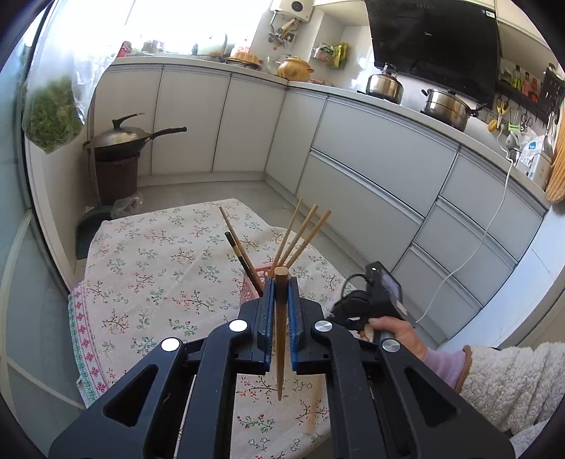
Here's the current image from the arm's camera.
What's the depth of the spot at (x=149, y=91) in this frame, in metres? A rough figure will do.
About 0.79 m from the camera.
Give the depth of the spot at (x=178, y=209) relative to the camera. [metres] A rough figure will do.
It's roughly 0.57 m from the lens.
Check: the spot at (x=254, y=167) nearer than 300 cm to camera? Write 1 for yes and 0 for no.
1
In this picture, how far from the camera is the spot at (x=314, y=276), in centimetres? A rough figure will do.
Around 52 cm.
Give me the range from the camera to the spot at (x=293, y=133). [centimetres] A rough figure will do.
125 cm from the camera.
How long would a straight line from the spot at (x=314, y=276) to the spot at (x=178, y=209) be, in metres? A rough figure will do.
0.42 m or so.
